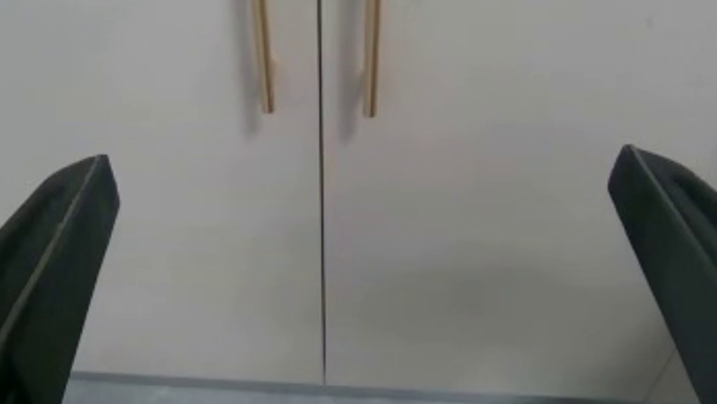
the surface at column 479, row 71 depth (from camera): 52.0 cm.
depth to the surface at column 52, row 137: 57.1 cm.
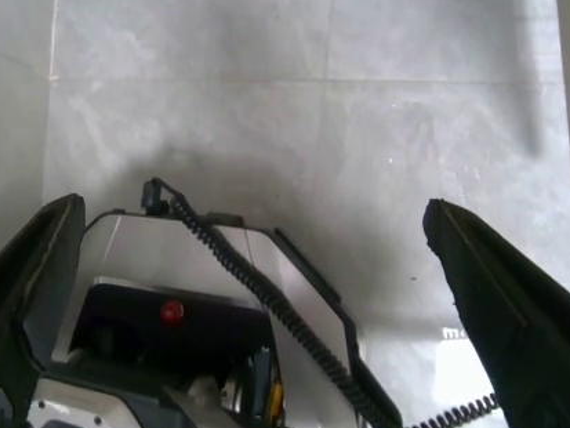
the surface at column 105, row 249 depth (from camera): 57.8 cm.
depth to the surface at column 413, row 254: 75.1 cm.
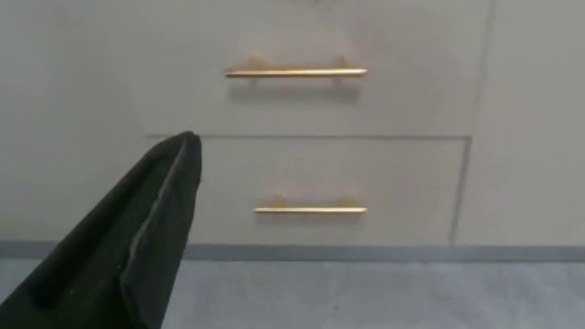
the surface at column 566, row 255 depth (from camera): 77.8 cm.
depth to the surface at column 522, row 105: 58.9 cm.
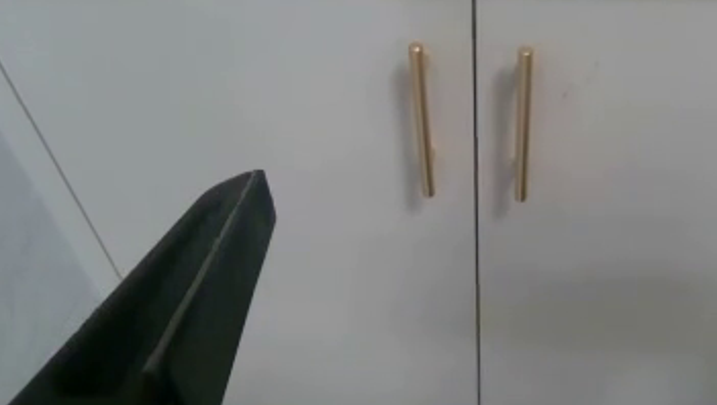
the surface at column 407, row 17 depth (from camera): 48.7 cm.
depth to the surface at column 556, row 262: 63.3 cm.
